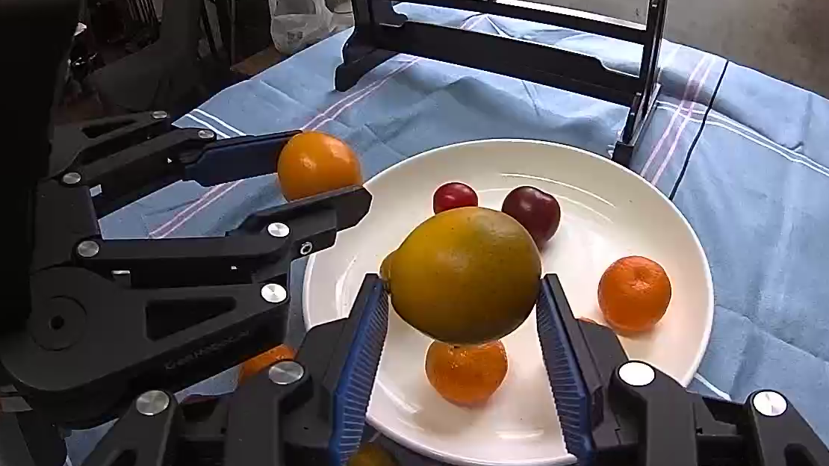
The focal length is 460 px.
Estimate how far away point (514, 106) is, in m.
0.487
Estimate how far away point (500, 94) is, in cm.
50.4
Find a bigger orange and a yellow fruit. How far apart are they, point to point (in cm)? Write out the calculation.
Bigger orange: at (317, 162), depth ≈ 17.2 cm
Yellow fruit: at (466, 269), depth ≈ 10.6 cm
Gap across the image ≈ 6.3 cm
Depth gap = 17.2 − 10.6 = 6.6 cm
Distance = √(gap across the image² + depth gap²) = √(6.3² + 6.6²) = 9.1 cm
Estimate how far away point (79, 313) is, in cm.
8.0
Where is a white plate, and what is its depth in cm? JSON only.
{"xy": [611, 216], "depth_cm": 33.0}
